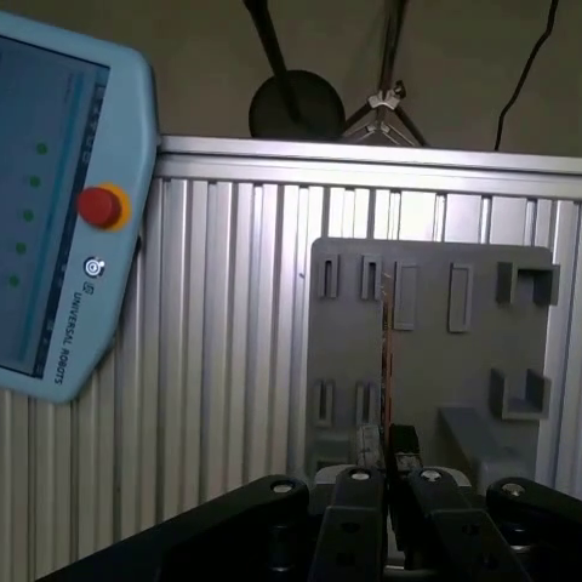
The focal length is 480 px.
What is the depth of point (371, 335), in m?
0.42
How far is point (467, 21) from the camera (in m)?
1.22
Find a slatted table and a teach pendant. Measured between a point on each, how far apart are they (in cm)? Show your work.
Slatted table: pixel (226, 363), depth ≈ 43.0 cm
Teach pendant: pixel (30, 205), depth ≈ 38.4 cm
Difference across the image ≈ 19.9 cm
Depth difference = 43.0 - 38.4 = 4.6 cm
Straight-line distance = sqrt(difference across the image^2 + depth difference^2) = sqrt(19.9^2 + 4.6^2) = 20.4 cm
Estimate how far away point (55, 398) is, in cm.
39.7
